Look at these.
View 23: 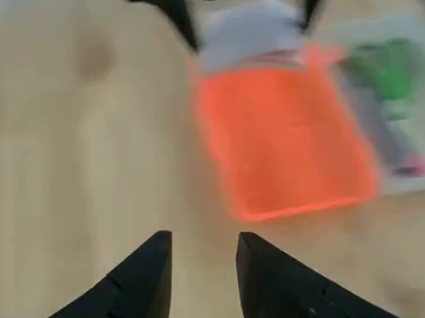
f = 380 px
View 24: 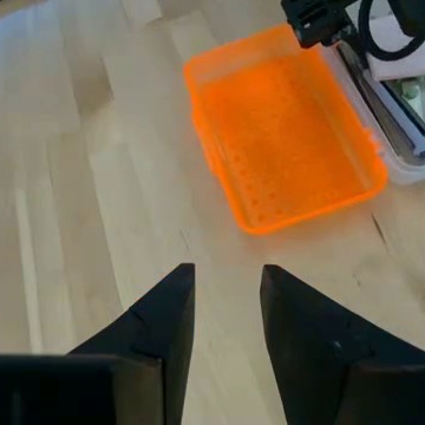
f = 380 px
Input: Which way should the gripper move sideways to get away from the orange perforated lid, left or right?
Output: left
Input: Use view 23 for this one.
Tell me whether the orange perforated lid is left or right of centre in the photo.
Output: right
